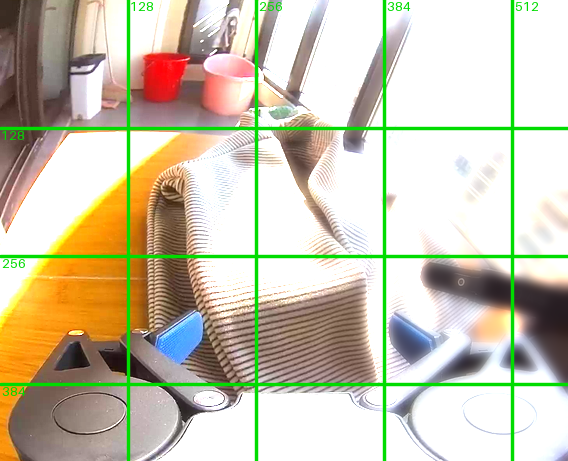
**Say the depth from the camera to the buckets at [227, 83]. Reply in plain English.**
It's about 1674 millimetres away.

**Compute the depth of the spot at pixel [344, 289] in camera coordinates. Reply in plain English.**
About 171 millimetres.

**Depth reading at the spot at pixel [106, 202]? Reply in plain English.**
I'd say 265 millimetres.

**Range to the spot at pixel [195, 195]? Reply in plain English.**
That's 223 millimetres.

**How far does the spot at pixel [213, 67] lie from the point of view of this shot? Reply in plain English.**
Around 1820 millimetres.

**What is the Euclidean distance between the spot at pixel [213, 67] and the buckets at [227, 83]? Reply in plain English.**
Around 309 millimetres, point to point.

